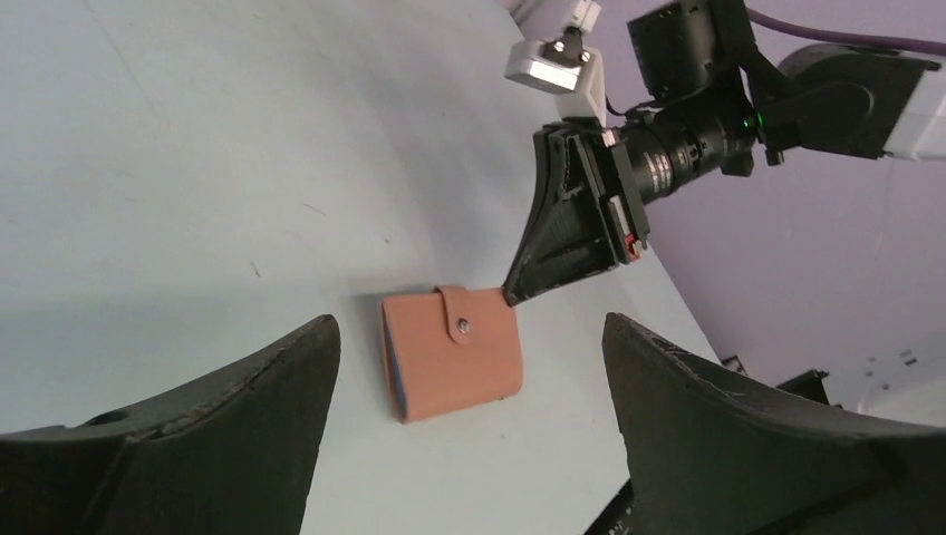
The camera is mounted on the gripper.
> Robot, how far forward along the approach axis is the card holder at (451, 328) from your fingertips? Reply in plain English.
The forward offset of the card holder at (451, 328) from the gripper's fingertips along the gripper's pointing direction is 9 centimeters.
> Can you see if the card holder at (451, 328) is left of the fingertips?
yep
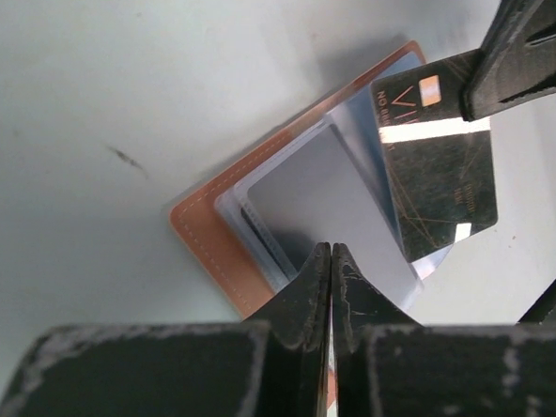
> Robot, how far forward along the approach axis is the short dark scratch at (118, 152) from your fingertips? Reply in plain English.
The forward offset of the short dark scratch at (118, 152) from the gripper's fingertips along the gripper's pointing direction is 1 centimeter.
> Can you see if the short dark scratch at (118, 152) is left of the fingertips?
yep
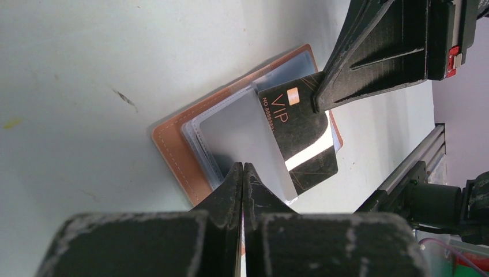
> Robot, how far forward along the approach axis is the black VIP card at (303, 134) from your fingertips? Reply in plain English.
The forward offset of the black VIP card at (303, 134) from the gripper's fingertips along the gripper's pointing direction is 4 centimeters.
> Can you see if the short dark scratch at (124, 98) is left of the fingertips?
yep
